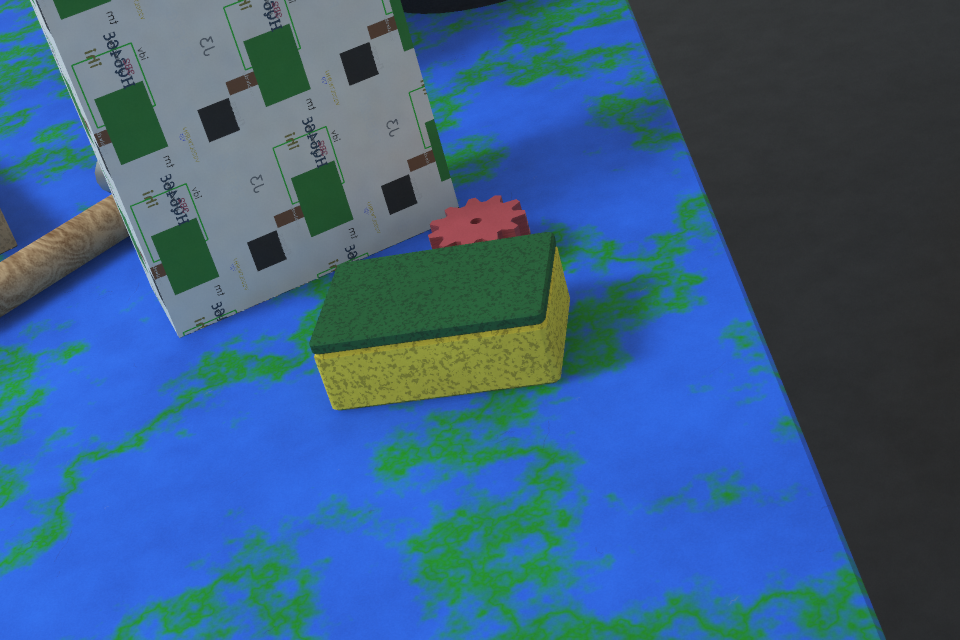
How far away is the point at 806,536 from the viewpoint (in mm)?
513

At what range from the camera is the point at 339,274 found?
669 mm

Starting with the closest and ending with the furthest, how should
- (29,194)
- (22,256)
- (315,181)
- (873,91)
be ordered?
(315,181)
(22,256)
(29,194)
(873,91)

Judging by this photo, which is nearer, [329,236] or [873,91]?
[329,236]

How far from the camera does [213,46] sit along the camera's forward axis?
67.6 cm

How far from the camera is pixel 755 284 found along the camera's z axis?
2.017 metres

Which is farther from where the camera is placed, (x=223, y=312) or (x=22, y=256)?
(x=22, y=256)

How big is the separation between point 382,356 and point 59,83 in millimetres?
562

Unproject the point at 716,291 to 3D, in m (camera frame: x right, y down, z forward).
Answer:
(0.103, -0.012, 0.652)

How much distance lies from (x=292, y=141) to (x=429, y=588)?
261mm

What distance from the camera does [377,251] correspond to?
754mm

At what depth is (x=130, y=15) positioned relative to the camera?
65.6 cm

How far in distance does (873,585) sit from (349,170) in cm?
97.0

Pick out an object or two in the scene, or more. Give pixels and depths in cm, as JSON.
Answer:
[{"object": "sponge", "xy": [443, 323], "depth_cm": 61.3}]

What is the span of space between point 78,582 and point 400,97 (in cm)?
27.7

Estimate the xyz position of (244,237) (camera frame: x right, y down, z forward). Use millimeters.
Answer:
(-113, -40, 721)

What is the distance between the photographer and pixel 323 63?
0.701 metres

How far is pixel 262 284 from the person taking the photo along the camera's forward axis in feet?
2.414
